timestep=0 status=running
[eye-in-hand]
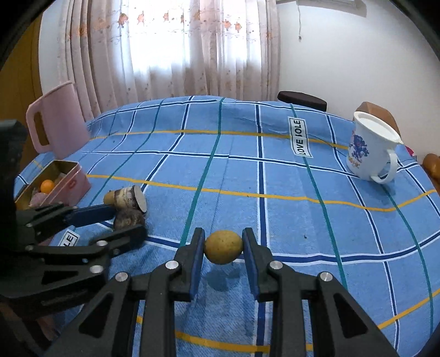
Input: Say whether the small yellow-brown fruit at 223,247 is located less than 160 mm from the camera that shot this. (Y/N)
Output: Y
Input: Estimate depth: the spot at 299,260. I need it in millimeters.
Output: 128
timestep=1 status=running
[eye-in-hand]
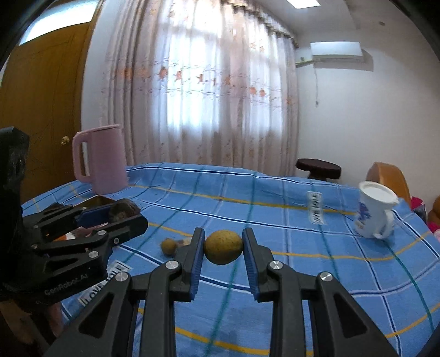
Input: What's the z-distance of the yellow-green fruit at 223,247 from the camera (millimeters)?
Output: 104
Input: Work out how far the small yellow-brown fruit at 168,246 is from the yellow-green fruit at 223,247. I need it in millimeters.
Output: 152
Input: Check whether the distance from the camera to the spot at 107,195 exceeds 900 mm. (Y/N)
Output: N
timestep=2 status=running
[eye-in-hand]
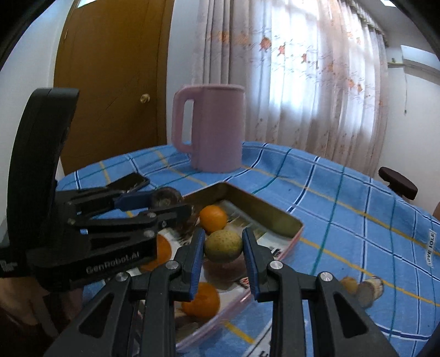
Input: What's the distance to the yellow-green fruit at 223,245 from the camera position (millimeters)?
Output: 106
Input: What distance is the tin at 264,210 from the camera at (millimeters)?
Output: 230
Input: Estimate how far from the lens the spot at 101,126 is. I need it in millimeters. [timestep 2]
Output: 756
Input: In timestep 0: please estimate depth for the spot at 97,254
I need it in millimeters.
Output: 82
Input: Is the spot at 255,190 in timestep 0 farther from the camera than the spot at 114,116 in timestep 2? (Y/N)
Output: N
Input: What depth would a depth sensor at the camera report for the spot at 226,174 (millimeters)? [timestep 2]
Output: 403
